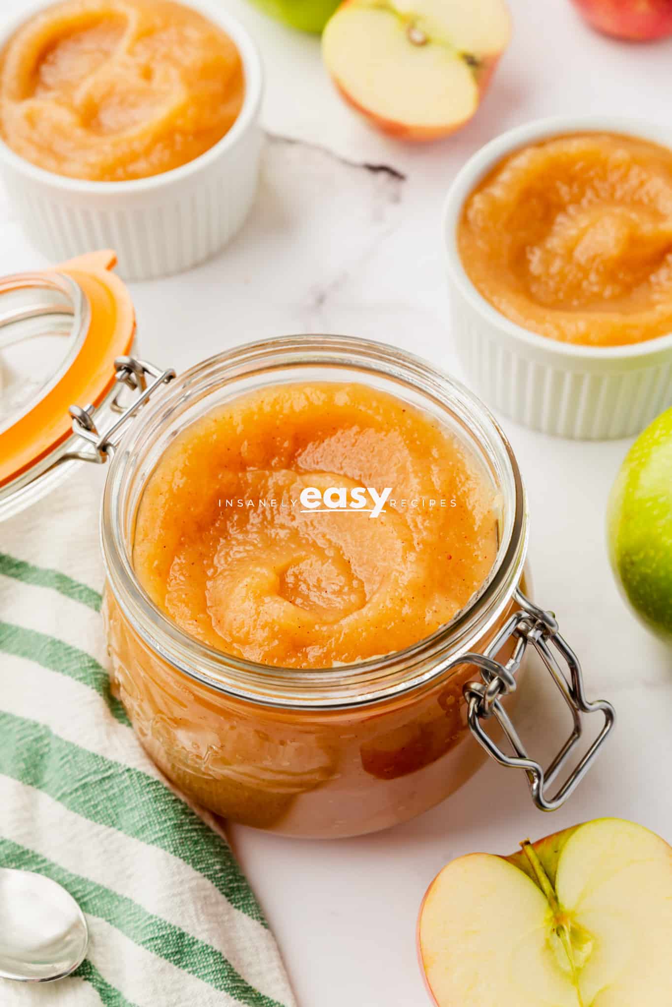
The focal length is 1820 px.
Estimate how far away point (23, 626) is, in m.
0.509
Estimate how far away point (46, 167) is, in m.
0.568
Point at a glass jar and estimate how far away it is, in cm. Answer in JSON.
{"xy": [349, 707], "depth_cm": 41.9}
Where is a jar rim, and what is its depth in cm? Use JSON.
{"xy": [339, 676], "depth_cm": 41.2}
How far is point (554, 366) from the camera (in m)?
0.532
